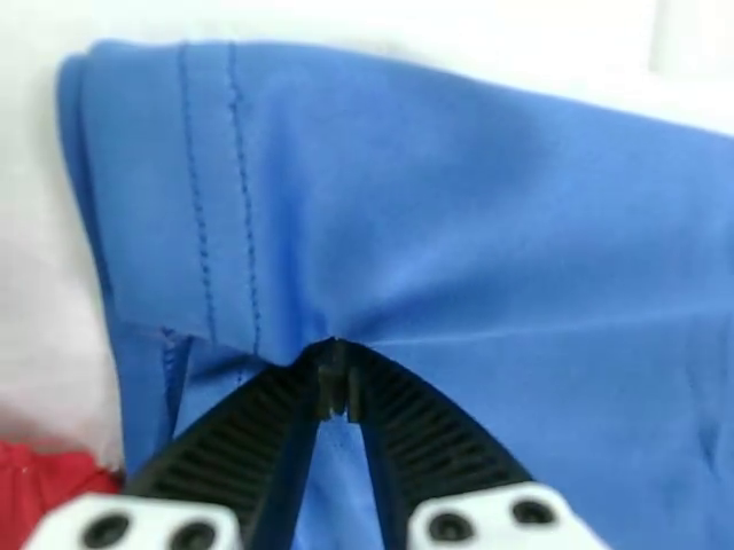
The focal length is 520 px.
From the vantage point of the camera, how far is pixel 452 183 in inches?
4.78

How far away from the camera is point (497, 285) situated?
0.134 m

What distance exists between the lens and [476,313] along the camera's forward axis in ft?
0.455

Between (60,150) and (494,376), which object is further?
(494,376)

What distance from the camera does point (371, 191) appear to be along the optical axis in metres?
0.118

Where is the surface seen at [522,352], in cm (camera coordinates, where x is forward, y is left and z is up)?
(15.0, -4.5, -2.2)

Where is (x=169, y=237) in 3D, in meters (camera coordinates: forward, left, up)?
(0.110, 0.042, 0.008)

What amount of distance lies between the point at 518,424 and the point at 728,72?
0.103 metres

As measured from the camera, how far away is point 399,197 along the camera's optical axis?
12.0 centimetres

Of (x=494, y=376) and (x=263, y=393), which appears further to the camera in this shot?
(x=494, y=376)

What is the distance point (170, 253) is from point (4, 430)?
2.96 inches

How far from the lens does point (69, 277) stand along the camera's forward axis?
0.117 metres

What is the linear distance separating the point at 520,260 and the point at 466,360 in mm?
33

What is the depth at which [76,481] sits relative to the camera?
0.131 metres

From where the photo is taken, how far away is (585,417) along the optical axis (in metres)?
0.162

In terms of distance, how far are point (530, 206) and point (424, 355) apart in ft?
0.160

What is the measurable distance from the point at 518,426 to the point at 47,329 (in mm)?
129

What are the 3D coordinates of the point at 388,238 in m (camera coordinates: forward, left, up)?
(0.123, -0.005, 0.009)

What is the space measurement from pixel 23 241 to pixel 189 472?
0.216 feet

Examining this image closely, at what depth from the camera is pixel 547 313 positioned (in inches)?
5.62
